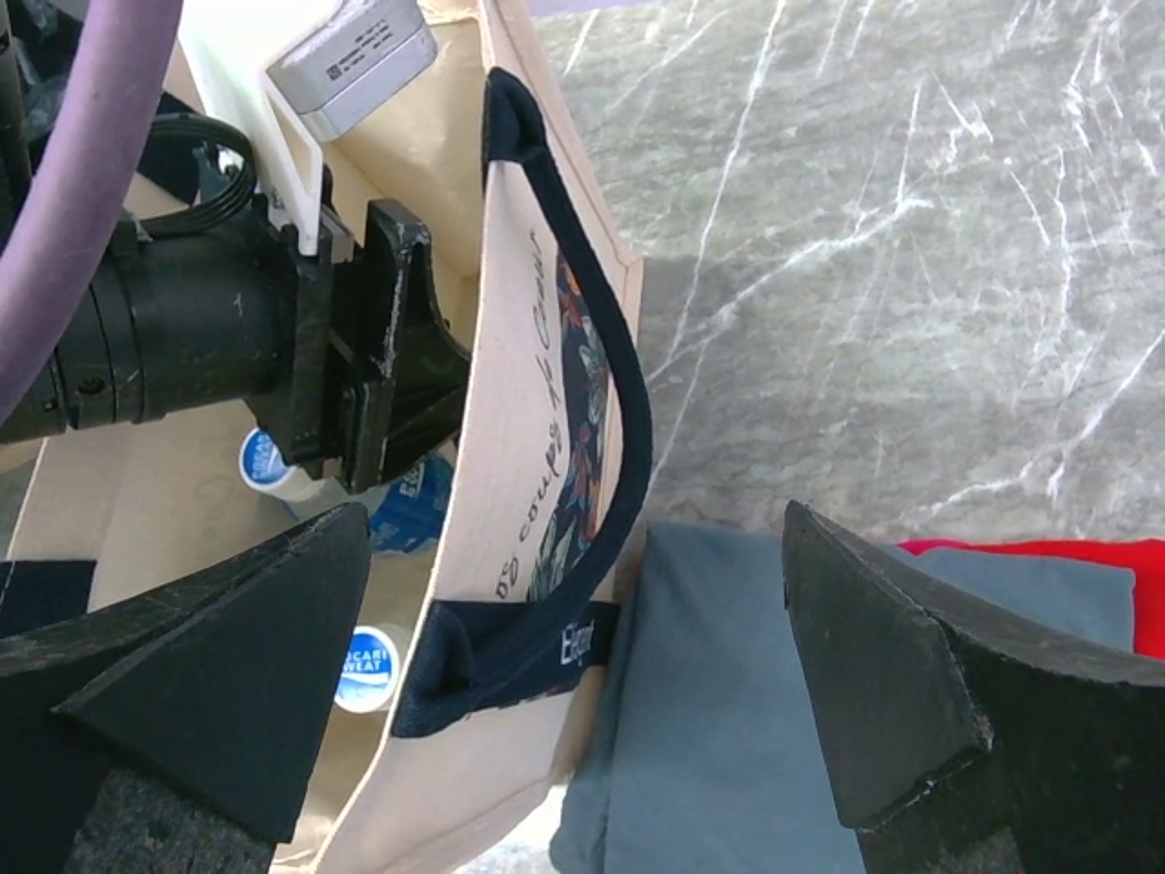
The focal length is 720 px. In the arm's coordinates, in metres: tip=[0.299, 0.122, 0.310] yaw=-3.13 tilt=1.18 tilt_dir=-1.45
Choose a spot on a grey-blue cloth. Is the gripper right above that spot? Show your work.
Grey-blue cloth: at (701, 774)
Going straight down, the gripper lands at: (708, 599)
Gap right in the image ≈ -0.006 m
Gap up in the image ≈ -0.086 m
Image right, in the arm's axes = (cos(yaw), sin(yaw)) = (cos(-3.13), sin(-3.13)) = (-1.000, -0.012)
Image up, in the arm's axes = (-sin(yaw), cos(yaw)) = (0.012, -1.000)
Move = gap right * image right + gap up * image up = -0.006 * (-1.000, -0.012) + (-0.086) * (0.012, -1.000) = (0.005, 0.086) m
New position = tip + move = (0.299, 0.122) + (0.005, 0.086) = (0.304, 0.208) m
Distance to move = sqrt(0.005^2 + 0.086^2) = 0.086 m
Lined up (within 0.02 m)? 0.086 >= 0.02, so no
